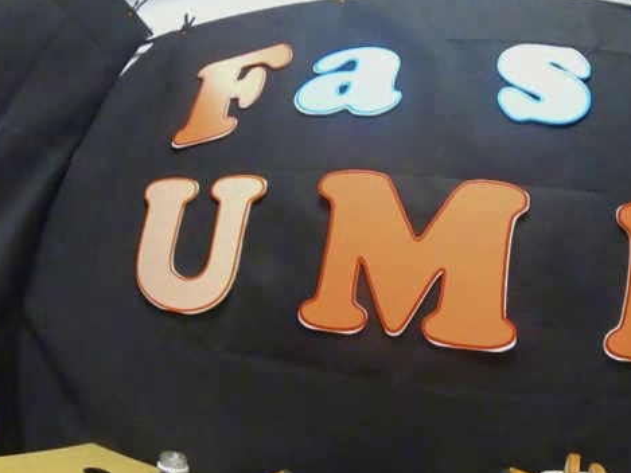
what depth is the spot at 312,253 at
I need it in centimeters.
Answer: 72.1 centimeters
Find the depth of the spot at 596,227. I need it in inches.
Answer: 22.0 inches
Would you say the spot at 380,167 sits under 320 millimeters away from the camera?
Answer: no
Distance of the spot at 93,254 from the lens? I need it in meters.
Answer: 0.855 meters
